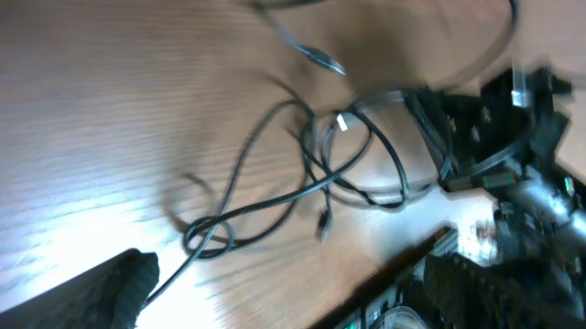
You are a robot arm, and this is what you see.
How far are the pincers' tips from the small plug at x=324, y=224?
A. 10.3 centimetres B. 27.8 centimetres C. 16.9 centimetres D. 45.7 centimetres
B
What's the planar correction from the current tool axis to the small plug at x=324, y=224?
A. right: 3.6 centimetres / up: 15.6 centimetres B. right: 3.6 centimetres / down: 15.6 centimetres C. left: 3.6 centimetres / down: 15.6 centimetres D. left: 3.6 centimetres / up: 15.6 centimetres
B
